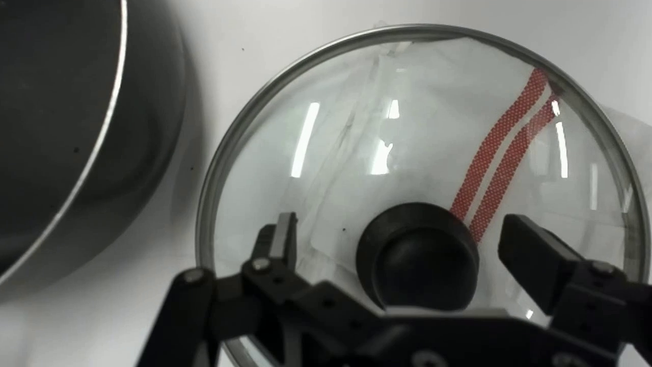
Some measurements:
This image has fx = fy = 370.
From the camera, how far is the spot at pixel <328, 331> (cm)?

approx. 8.3 centimeters

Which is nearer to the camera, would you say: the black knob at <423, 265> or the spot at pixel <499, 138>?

the black knob at <423, 265>

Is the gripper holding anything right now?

No, its jaws are open around the lid's handle.

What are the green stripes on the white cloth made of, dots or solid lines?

The stripes are red, not green.

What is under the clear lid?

A white cloth with stripes.

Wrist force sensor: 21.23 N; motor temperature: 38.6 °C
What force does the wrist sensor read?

The wrist force sensor reads 21.23 N.

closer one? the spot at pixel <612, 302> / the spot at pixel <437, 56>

the spot at pixel <612, 302>

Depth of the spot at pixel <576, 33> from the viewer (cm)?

approx. 24.7 centimeters

